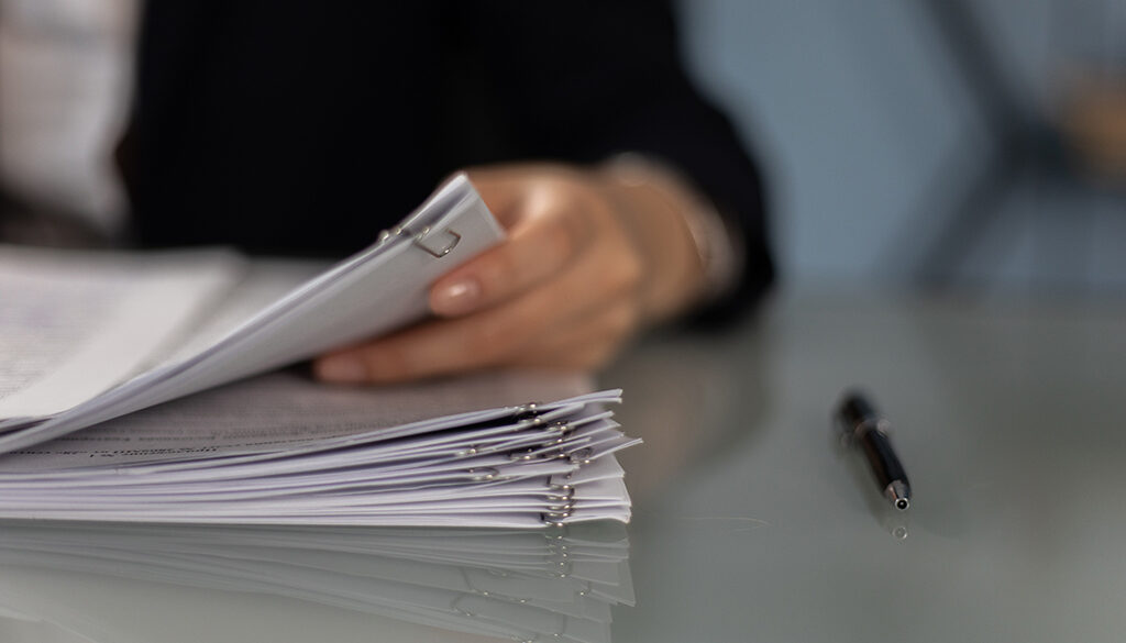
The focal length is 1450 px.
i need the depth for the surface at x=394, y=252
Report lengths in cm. 46.6 cm
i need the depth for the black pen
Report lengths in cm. 51.2 cm
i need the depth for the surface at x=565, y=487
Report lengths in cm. 46.0 cm
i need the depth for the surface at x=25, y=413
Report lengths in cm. 44.2 cm
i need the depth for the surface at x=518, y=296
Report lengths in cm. 57.4 cm
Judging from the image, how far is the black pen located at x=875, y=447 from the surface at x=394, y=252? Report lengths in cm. 18.3 cm
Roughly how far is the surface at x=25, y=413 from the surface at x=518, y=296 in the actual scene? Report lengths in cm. 20.0 cm
